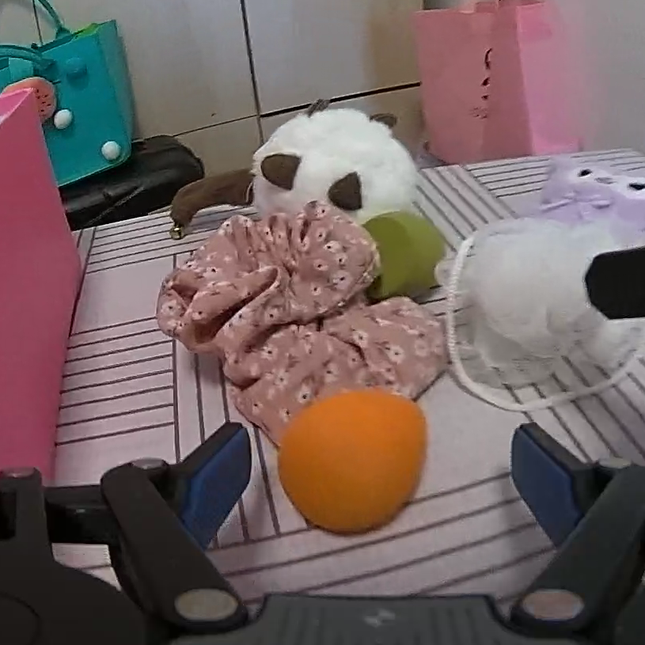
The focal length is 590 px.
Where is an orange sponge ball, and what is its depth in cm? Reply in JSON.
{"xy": [350, 459], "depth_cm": 15.9}
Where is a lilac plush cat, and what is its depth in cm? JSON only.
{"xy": [644, 209], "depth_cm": 27.4}
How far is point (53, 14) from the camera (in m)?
0.758
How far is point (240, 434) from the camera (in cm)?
13.8
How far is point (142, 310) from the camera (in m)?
0.280
